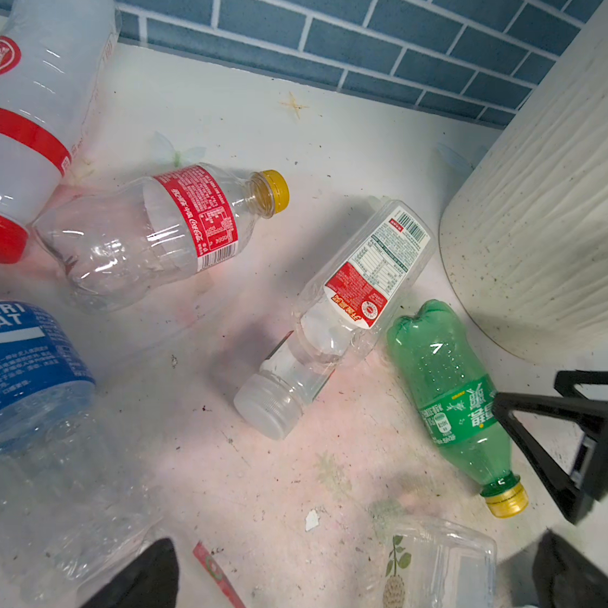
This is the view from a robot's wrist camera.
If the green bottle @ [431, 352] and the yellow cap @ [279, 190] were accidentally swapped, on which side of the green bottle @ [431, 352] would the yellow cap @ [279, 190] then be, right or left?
right

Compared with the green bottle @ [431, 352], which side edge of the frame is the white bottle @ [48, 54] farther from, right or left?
right

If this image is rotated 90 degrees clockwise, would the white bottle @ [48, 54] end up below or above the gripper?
above

